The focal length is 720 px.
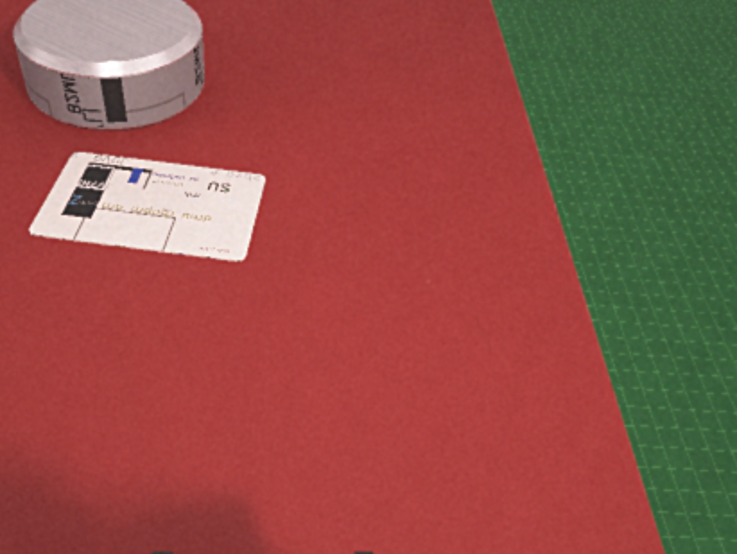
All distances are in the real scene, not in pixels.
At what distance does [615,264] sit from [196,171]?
147.9 centimetres

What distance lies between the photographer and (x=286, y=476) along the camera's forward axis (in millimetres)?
217

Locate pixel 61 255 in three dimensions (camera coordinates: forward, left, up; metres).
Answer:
(0.267, 0.117, 0.008)

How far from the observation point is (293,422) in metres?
0.230

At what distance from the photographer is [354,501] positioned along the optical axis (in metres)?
0.214

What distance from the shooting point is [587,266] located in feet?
5.365

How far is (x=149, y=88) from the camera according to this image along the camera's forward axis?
31.2cm

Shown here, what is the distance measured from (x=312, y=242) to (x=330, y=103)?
10.2cm

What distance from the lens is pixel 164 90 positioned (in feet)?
1.043

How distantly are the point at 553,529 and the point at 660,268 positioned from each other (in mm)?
1565

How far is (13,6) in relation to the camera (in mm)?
392

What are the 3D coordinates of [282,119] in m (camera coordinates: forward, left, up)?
(0.346, 0.042, 0.076)

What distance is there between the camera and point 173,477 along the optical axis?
21.1 cm
